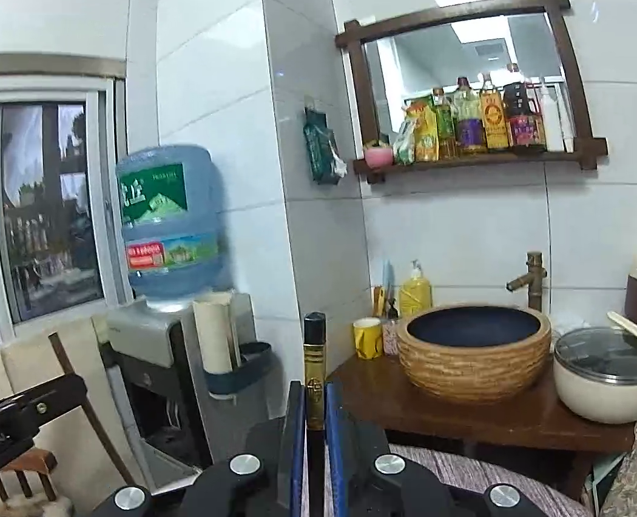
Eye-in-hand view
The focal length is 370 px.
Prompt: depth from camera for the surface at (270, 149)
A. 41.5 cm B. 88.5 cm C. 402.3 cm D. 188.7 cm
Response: B. 88.5 cm

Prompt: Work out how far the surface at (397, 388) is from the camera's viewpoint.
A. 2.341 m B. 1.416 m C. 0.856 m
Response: C. 0.856 m

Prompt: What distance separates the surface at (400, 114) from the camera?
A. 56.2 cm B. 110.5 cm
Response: B. 110.5 cm

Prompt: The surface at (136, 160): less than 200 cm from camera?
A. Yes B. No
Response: A. Yes

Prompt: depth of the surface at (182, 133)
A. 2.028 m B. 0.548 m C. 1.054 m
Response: C. 1.054 m

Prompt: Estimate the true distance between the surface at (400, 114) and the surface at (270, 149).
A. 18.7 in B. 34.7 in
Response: A. 18.7 in

